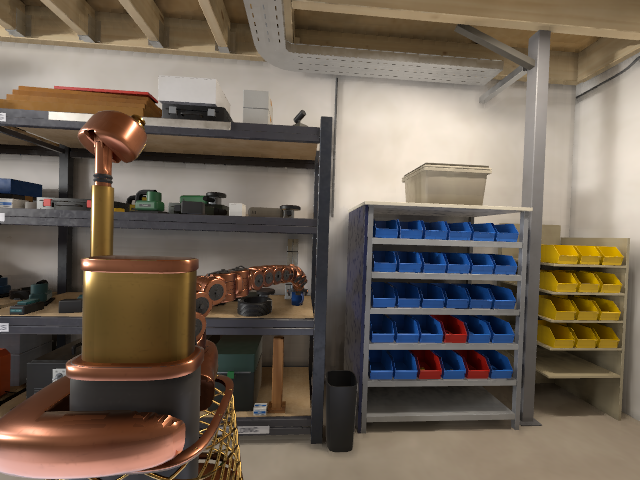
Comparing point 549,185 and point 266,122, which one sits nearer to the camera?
point 266,122

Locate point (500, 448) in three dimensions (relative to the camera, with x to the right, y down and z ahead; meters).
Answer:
(1.005, 1.161, 1.453)

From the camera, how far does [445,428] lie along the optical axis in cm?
159.4

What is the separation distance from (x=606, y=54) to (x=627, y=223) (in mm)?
1249

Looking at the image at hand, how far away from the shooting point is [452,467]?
132.2 centimetres

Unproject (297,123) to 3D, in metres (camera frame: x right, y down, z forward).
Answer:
(-0.125, -0.646, 1.447)

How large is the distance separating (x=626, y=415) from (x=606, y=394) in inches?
7.19

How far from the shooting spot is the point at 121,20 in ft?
6.126

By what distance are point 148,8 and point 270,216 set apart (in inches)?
63.04

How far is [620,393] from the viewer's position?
5.604 feet

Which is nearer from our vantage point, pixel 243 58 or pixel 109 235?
pixel 109 235

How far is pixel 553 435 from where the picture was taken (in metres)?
1.564

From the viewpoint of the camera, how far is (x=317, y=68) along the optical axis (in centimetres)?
192.3

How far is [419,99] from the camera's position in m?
2.089

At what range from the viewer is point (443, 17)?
5.123 ft

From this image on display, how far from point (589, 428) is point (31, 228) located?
4007 mm

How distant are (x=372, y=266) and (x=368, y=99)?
4.478 feet

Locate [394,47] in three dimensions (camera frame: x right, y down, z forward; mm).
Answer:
(573, -1480, 2007)

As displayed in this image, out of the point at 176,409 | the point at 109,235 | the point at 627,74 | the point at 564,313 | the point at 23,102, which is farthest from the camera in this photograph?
the point at 627,74

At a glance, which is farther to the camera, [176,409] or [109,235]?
[109,235]

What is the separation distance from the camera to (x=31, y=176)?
6.234ft

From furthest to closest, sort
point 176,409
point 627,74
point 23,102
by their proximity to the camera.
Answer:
point 627,74 → point 23,102 → point 176,409

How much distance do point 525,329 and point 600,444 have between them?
702 millimetres
